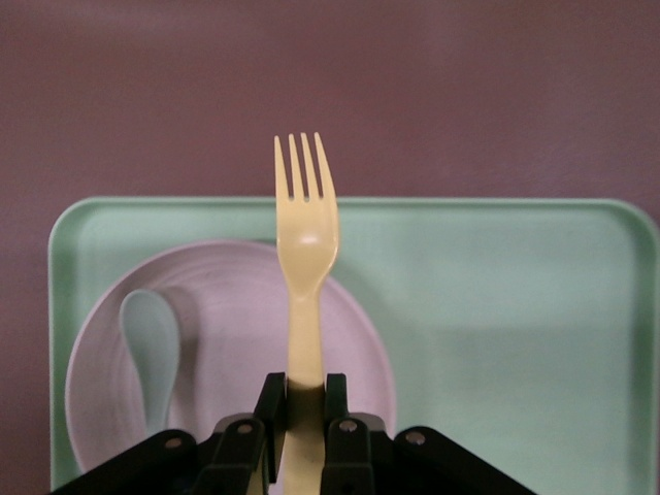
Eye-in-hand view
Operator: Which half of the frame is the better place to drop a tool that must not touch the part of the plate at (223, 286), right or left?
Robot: Right.
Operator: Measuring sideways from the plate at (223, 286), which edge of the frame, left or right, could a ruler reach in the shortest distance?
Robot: Left.
